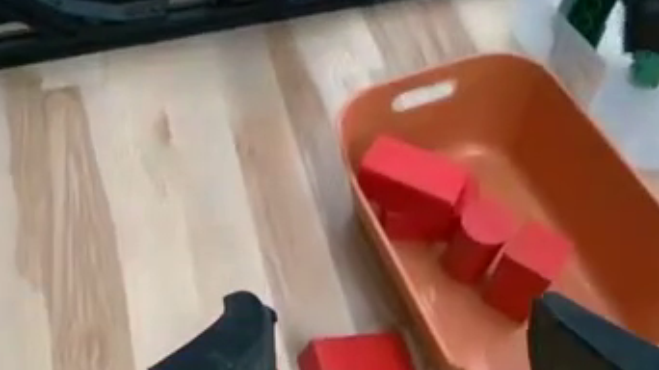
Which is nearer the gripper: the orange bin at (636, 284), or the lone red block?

the lone red block

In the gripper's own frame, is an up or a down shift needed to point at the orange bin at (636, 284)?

down

